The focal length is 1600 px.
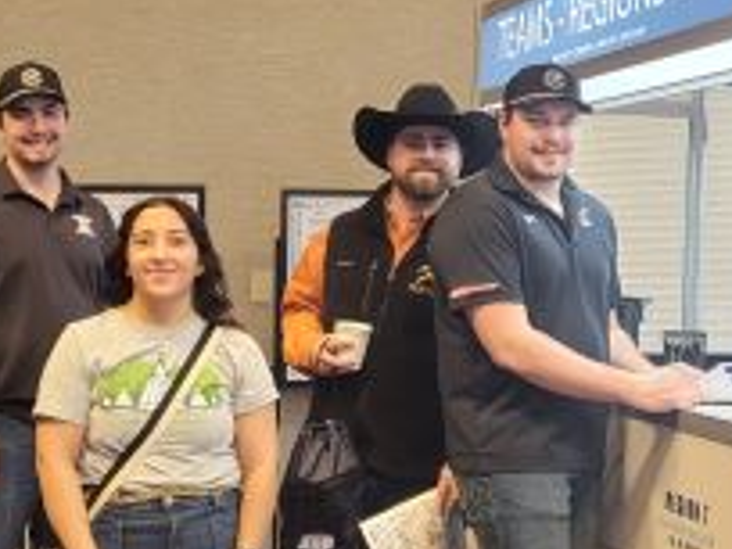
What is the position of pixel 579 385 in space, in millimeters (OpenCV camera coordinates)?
(368, 192, 2777)

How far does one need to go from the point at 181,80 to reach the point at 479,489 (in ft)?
9.59

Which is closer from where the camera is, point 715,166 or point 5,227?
point 5,227

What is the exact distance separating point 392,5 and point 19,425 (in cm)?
285

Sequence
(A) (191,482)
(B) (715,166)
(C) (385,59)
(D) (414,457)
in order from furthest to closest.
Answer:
(C) (385,59), (B) (715,166), (D) (414,457), (A) (191,482)

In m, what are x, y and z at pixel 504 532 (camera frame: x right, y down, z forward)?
(0.25, 0.46, 2.87)

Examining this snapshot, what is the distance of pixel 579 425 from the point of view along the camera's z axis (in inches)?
116

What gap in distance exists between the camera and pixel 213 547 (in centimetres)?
260

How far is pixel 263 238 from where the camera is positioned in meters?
5.60

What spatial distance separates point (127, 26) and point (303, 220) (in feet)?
2.95

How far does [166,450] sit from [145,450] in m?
0.03

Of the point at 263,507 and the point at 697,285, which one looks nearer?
the point at 263,507

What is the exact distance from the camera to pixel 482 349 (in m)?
2.92

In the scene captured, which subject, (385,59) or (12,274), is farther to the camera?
(385,59)

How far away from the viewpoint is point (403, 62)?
5.72 metres

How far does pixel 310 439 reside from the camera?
3.29 meters

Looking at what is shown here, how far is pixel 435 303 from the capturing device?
3.07m

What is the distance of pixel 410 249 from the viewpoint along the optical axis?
130 inches

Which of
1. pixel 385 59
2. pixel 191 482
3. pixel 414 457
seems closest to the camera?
pixel 191 482

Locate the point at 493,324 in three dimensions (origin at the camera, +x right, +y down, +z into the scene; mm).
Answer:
(222, 88, 2809)

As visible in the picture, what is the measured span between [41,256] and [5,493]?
50cm

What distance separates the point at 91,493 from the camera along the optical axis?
257 cm

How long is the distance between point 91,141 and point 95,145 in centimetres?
2
